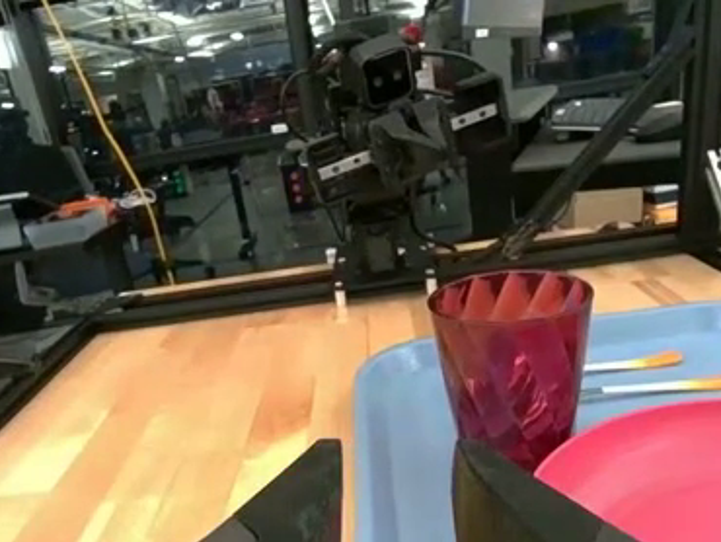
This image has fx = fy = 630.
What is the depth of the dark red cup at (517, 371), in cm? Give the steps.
True size ≈ 7.7 cm
Edge pixels: (443, 371), (581, 371)
Size in pixels = 581 − 443 = 138 px
Distance = focal length × true size / size in pixels = 630 × 7.7 / 138 = 35.2 cm
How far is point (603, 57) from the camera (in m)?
3.02
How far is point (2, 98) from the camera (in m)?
3.30
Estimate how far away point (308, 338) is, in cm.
68.5
